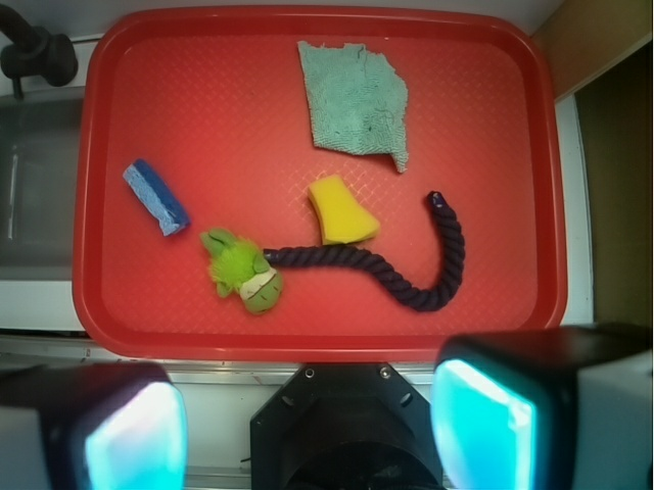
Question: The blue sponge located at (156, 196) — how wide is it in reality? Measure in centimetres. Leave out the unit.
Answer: 2.3

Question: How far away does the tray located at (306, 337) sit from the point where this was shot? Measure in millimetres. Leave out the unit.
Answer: 265

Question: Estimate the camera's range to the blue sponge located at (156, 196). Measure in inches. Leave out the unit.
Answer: 9.9

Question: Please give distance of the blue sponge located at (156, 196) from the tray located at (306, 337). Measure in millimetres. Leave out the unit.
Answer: 157

